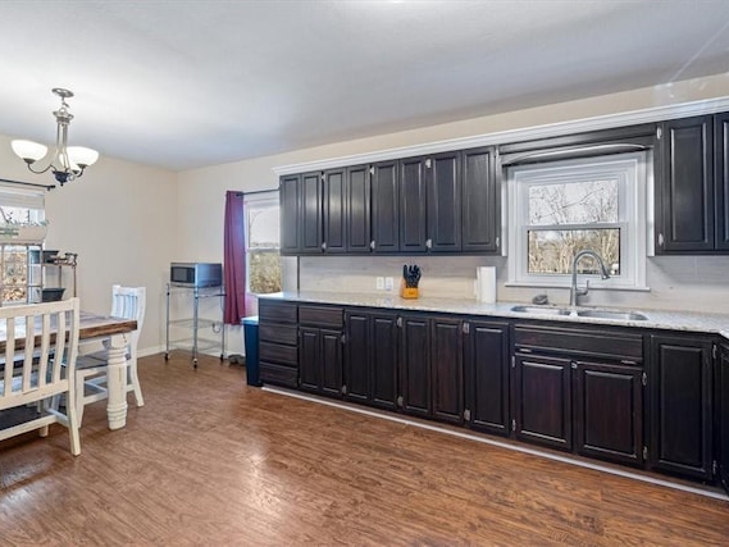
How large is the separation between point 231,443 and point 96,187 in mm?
3706

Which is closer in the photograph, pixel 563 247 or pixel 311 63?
pixel 311 63

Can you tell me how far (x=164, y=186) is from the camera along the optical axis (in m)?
5.66

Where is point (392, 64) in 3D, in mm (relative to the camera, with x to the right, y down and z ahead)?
(178, -1340, 2653)

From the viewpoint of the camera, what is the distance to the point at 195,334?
16.8 feet

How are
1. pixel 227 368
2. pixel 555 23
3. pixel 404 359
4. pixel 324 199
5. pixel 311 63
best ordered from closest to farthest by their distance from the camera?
pixel 555 23 → pixel 311 63 → pixel 404 359 → pixel 324 199 → pixel 227 368

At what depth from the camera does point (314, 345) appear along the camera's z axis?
375cm

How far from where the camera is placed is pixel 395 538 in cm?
193

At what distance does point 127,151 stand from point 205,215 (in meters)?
1.22

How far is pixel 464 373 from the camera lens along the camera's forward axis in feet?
10.00

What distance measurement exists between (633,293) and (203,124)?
3829 millimetres

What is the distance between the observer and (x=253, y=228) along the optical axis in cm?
521

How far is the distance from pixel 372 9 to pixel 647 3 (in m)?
1.35

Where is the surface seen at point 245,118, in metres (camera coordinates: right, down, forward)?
(-1.05, -1.37, 3.60)

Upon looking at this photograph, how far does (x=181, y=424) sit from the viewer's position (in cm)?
322

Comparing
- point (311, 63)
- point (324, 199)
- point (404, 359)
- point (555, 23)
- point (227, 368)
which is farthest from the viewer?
point (227, 368)

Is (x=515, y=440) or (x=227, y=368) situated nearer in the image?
(x=515, y=440)

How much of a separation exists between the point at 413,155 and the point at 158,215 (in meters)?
3.85

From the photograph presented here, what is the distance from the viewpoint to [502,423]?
2906mm

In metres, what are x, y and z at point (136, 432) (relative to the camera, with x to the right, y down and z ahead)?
(-1.73, 1.20, 3.07)

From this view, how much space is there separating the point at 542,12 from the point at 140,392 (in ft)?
13.5

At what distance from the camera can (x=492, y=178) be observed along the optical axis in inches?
127

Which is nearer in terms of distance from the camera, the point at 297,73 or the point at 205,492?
the point at 205,492
